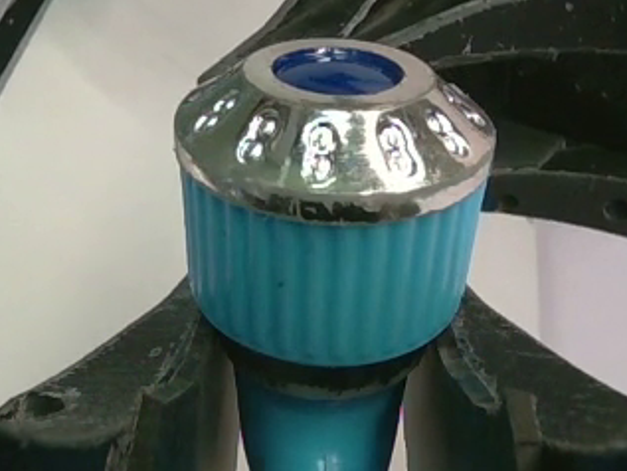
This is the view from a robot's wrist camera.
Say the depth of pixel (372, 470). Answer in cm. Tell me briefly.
From the viewpoint of this photo, pixel (372, 470) is 10.2cm away.
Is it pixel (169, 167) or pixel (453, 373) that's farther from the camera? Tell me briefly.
Of pixel (169, 167) and pixel (453, 373), the one with the larger depth is pixel (169, 167).
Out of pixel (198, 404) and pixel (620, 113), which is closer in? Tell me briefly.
For pixel (198, 404) versus pixel (620, 113), closer to the camera is pixel (198, 404).
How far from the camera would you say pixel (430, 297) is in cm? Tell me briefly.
Looking through the camera, pixel (430, 297) is about 9.1cm away.
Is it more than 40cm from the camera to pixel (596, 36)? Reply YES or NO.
NO.
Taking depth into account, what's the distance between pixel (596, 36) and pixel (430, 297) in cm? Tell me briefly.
In the real scene, pixel (596, 36) and pixel (430, 297) are separated by 12.7cm, point to point.
